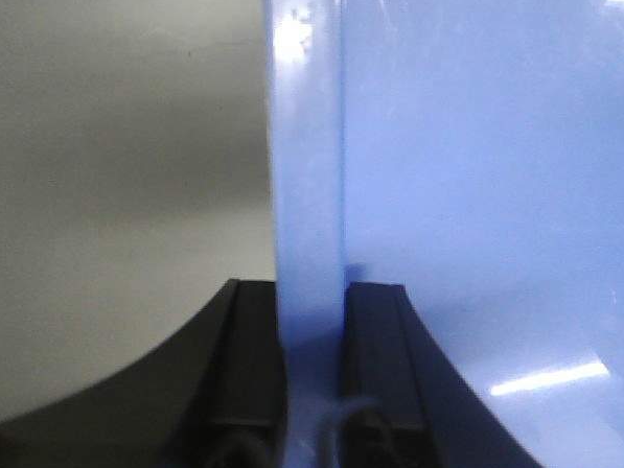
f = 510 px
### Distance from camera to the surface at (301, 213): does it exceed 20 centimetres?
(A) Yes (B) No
B

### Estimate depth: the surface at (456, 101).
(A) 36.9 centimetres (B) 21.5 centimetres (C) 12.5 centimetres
C

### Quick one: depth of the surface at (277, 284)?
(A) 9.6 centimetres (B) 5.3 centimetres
A

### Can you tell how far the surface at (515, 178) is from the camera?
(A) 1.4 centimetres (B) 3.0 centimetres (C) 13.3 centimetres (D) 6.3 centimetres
C

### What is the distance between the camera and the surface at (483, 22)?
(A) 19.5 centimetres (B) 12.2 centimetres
B

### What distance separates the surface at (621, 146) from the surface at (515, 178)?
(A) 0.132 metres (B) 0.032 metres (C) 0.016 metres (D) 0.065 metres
B

